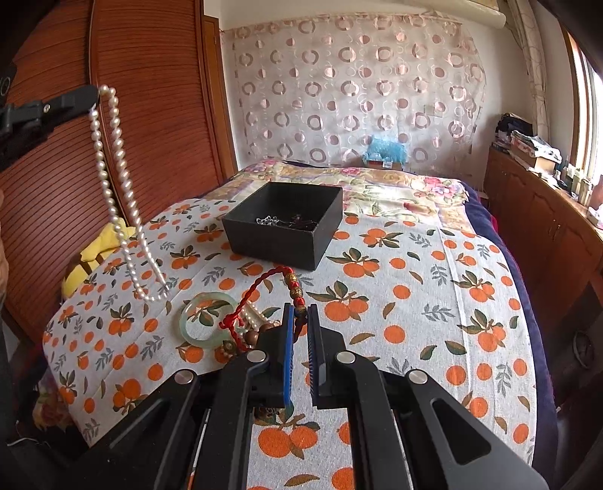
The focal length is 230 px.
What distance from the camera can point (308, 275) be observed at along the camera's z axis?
274 mm

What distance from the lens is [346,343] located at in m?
0.20

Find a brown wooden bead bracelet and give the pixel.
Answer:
(253, 336)

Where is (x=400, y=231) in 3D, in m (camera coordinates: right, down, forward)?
(0.150, -0.033, 0.325)

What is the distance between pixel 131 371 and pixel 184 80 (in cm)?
132.2

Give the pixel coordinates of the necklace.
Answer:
(113, 181)

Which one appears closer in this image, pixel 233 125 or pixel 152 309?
pixel 152 309

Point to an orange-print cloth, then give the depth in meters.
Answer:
(415, 302), 0.225 meters

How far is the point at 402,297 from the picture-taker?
23.2 centimetres

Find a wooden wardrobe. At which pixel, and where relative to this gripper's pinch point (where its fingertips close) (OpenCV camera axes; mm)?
[151, 113], offset (-689, -684, 631)

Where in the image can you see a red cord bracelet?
(292, 283)

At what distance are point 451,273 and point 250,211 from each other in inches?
11.53

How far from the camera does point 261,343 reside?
0.09 m

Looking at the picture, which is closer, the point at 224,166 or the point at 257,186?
the point at 257,186

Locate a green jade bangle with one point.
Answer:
[189,332]

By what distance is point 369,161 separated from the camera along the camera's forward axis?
1.72 meters

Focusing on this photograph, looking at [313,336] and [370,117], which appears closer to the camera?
[313,336]

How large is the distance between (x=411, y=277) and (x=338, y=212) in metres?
0.14

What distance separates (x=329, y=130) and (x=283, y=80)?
644 millimetres

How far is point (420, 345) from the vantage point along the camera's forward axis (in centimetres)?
18.5

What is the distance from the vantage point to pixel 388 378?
71mm

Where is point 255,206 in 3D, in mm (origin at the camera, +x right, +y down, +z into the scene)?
(-69, -73, 348)

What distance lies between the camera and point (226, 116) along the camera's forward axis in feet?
6.43
